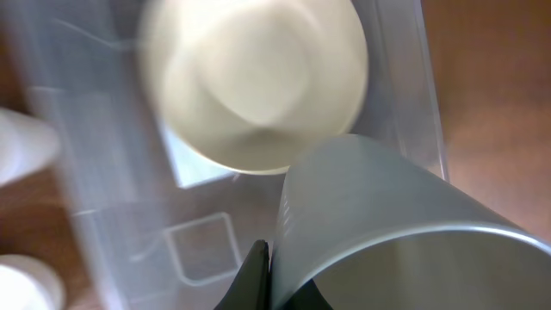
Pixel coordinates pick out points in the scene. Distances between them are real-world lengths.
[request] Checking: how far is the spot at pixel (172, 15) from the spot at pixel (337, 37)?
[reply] 169mm
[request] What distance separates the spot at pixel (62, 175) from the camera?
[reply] 303mm
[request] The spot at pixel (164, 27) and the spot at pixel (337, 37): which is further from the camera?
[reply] the spot at pixel (337, 37)
